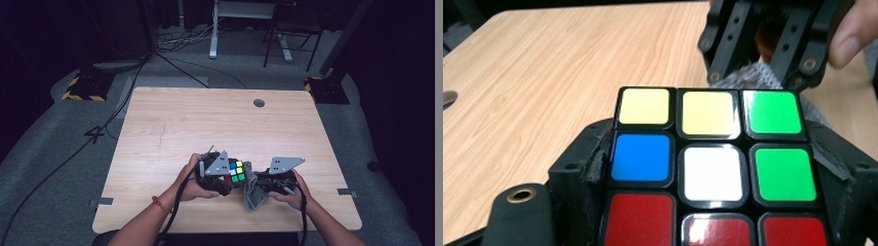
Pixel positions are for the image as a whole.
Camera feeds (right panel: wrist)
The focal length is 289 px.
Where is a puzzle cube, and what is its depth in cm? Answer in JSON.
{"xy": [714, 186], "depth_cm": 8.3}
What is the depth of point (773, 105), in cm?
9.9
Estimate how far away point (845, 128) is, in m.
0.259
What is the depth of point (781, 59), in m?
0.146
